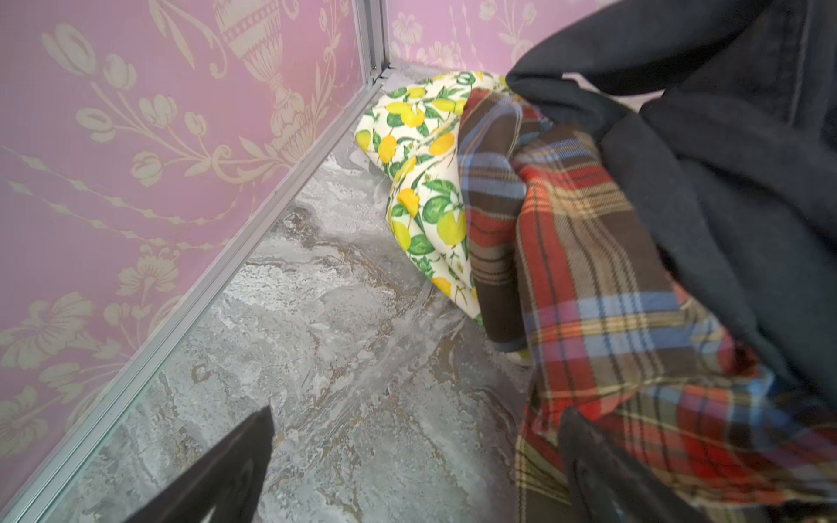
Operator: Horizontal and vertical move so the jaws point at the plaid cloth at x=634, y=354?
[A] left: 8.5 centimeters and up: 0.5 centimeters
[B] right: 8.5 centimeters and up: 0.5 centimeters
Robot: B
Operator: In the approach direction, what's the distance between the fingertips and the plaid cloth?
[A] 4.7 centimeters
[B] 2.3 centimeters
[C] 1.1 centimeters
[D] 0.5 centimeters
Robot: B
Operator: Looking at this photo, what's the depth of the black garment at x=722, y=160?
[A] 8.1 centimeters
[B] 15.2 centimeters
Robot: B
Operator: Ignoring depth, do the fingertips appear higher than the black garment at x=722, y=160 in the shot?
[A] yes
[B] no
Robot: B
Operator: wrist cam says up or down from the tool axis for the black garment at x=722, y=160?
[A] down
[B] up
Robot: B
